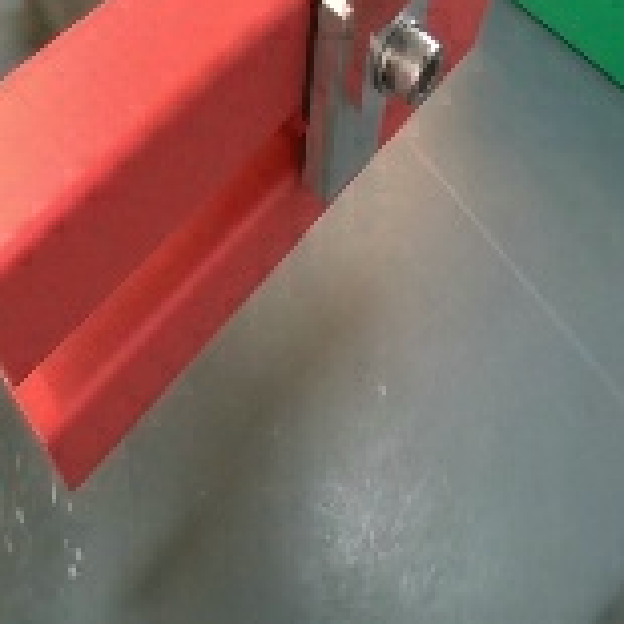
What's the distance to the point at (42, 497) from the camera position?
0.222 m
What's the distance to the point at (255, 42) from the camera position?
0.111 m
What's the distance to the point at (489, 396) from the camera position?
0.257 m
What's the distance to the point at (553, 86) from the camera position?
0.330 m
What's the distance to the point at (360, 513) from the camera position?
0.234 m
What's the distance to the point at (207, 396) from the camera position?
0.245 m
